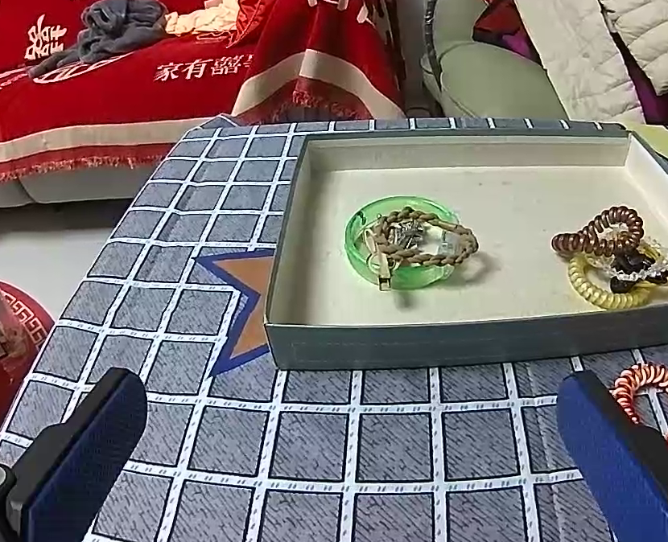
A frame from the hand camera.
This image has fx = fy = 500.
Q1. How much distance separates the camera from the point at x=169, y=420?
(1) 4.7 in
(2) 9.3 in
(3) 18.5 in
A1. 2

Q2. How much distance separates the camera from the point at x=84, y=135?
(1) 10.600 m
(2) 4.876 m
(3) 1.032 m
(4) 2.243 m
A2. 3

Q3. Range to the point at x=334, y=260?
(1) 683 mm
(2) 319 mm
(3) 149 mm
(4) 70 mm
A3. 2

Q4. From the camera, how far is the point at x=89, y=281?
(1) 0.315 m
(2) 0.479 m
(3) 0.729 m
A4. 1

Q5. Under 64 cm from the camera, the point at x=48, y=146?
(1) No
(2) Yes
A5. 1

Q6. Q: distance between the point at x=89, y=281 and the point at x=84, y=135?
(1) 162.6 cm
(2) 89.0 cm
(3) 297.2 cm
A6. 2

